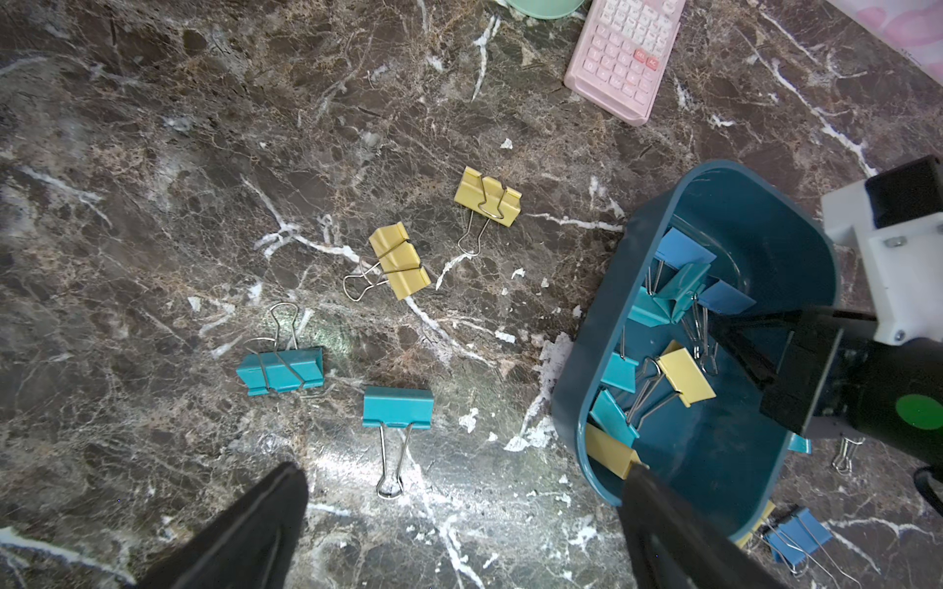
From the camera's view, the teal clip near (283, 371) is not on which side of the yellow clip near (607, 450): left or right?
right
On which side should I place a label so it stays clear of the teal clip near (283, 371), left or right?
right
